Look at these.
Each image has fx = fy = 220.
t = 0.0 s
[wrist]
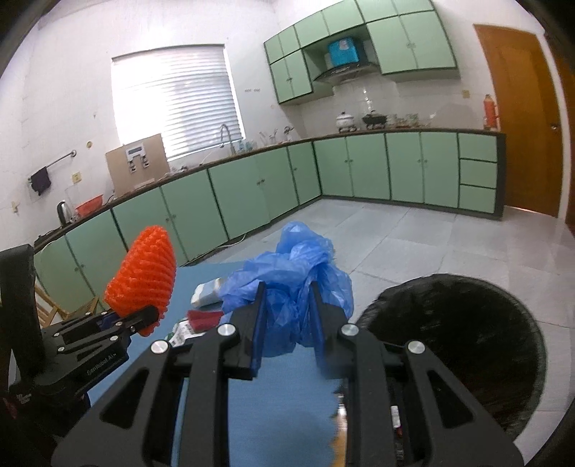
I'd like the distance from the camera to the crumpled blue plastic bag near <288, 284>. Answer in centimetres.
11.1 centimeters
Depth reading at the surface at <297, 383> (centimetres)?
24.5 centimeters
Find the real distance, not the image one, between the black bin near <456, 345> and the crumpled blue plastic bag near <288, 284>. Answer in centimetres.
42.7 centimeters
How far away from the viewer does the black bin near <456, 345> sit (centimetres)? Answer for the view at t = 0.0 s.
29.8 centimeters
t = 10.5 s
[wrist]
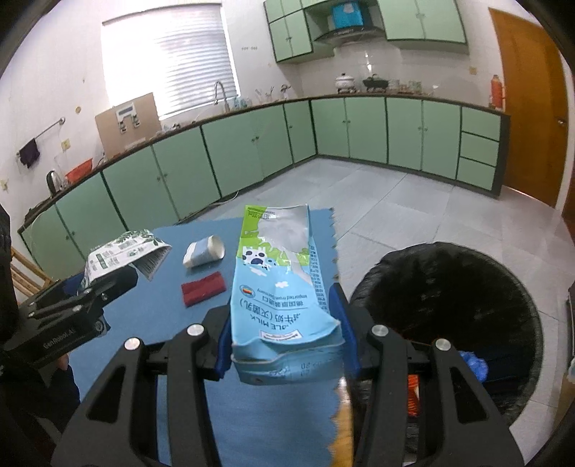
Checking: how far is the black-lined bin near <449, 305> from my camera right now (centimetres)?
33.0 centimeters
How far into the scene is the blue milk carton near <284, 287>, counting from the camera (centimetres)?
11.8 centimeters
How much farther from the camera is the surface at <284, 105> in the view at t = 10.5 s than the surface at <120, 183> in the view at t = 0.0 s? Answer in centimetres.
59.5 centimeters
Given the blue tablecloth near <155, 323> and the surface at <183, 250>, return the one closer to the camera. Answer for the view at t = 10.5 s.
The blue tablecloth near <155, 323>
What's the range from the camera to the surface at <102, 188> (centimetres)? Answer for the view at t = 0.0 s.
141.6 centimeters
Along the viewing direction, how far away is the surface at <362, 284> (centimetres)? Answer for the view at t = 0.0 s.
111.8 centimeters
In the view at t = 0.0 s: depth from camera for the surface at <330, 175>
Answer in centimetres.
244.7 centimeters
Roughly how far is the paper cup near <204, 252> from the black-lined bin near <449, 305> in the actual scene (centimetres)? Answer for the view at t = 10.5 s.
49.3 centimeters
